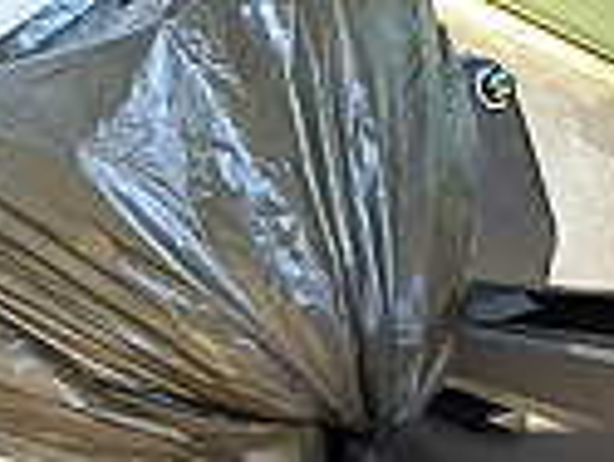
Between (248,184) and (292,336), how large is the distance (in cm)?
4.4

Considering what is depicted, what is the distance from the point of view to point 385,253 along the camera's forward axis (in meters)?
0.129

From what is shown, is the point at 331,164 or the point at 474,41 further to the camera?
the point at 474,41

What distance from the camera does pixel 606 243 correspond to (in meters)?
1.056

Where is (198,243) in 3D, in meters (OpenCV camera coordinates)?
(-0.031, 0.004, 0.125)

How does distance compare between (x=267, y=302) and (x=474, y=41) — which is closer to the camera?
(x=267, y=302)

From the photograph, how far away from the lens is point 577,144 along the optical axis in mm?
1044

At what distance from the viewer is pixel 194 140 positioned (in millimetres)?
130

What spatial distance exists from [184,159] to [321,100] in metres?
0.045

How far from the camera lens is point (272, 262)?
0.400 ft

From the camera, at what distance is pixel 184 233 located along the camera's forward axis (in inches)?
4.96

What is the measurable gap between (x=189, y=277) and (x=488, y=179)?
0.502 metres

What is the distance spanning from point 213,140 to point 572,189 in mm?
1096

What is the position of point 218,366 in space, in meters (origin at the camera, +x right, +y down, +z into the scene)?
(-0.025, 0.038, 0.122)

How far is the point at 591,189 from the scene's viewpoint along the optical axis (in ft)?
3.461

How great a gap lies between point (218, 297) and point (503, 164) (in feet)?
1.792

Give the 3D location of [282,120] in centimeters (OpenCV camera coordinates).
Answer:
(-0.8, -3.3, 13.4)

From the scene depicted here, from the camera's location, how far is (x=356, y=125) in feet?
0.450

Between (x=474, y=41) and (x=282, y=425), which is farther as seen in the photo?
(x=474, y=41)

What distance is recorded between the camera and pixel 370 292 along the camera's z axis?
0.124 m

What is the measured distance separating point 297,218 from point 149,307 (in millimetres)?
51
